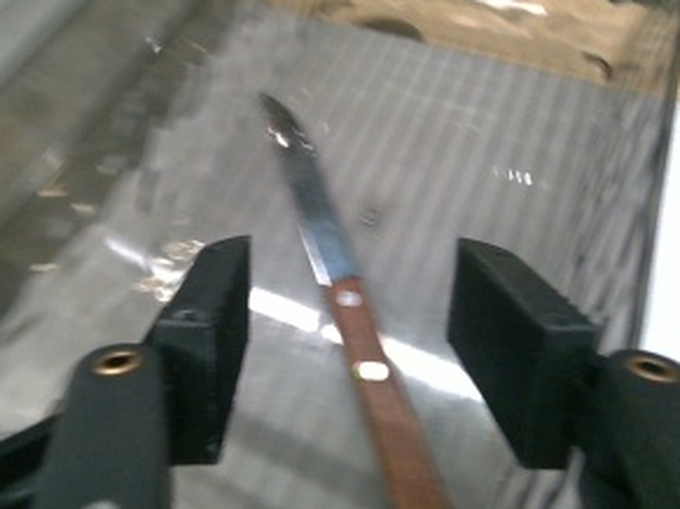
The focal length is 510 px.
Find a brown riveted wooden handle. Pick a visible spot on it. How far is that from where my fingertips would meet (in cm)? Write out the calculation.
Where the fingertips would meet: at (341, 267), depth: about 11.2 cm
Brown riveted wooden handle: at (412, 477), depth: about 16.1 cm
Forward = object depth - fingertip depth = 16.1 - 11.2 = 4.9 cm
Right of the fingertips: about 2.7 cm
Down from the fingertips: about 7.0 cm
Distance = sqrt(forward^2 + right^2 + down^2) = sqrt(4.9^2 + 2.7^2 + 7.0^2) = 9.0 cm
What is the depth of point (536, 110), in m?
0.23
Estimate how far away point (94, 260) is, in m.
0.21
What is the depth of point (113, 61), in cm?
20.2
